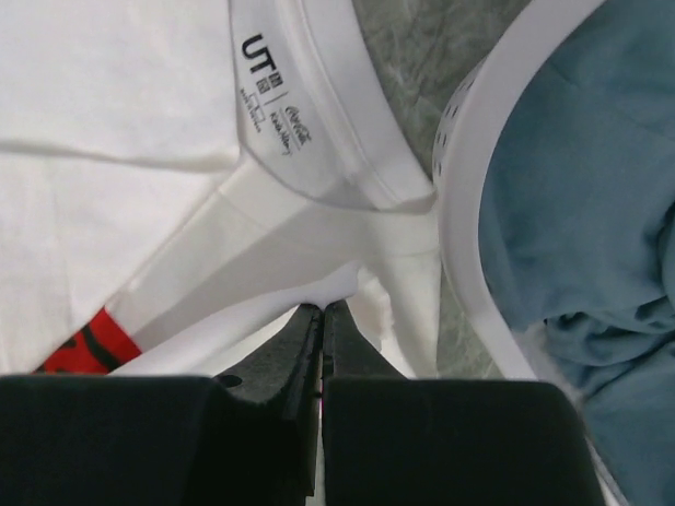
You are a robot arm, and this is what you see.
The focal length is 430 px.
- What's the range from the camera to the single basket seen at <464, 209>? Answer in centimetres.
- Estimated at 12.2 centimetres.
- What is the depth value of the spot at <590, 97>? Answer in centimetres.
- 14.6 centimetres.
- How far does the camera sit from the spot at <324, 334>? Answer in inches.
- Estimated at 4.2 inches.
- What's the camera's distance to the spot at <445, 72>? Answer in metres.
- Estimated at 0.189 metres.
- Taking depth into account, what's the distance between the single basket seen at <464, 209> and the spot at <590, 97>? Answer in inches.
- It's about 2.8 inches.
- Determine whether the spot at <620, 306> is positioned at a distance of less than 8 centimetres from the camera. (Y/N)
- N
